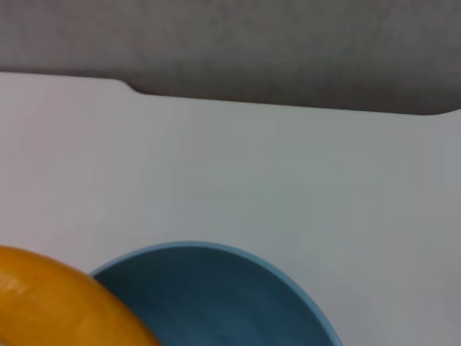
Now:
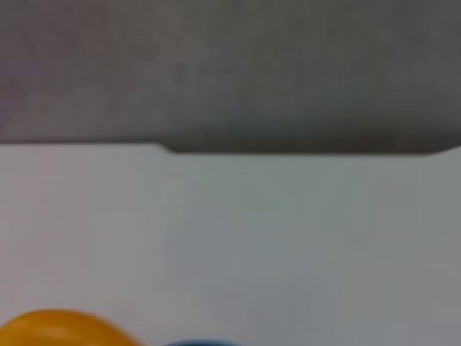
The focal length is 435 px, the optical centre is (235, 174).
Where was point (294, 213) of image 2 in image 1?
[278, 182]
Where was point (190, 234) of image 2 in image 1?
[157, 199]
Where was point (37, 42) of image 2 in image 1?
out of view
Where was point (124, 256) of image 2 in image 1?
[80, 220]
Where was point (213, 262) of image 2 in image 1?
[182, 236]
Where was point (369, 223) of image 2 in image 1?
[362, 203]
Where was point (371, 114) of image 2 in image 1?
[373, 68]
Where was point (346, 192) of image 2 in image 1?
[338, 161]
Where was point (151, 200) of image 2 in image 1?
[113, 153]
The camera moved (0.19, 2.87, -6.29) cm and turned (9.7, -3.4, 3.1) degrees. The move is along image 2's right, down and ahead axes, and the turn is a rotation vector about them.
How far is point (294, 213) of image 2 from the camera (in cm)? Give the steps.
Match in image 1: (278, 182)
Lens distortion: small
Corrected for the turn = (278, 182) rotated by (-9.7, 3.4, -3.1) degrees = (308, 254)
Disparity in y = 254 - 213 = 41 px
Pixels from centre = 254 - 174 = 80 px
Depth = (focal length * move down - pixels from centre * move ahead) / disparity = (435 * 2.87 - 80 * (-6.29)) / 41 = (1248.45 - (-503.2)) / 41 = 1751.65 / 41 = 42.7 cm
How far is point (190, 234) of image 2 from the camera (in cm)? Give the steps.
Match in image 1: (157, 199)
Lens distortion: small
Corrected for the turn = (157, 199) rotated by (-9.7, 3.4, -3.1) degrees = (185, 277)
Disparity in y = 277 - 234 = 43 px
Pixels from centre = 277 - 174 = 103 px
Depth = (focal length * move down - pixels from centre * move ahead) / disparity = (435 * 2.87 - 103 * (-6.29)) / 43 = (1248.45 - (-647.87)) / 43 = 1896.32 / 43 = 44.1 cm
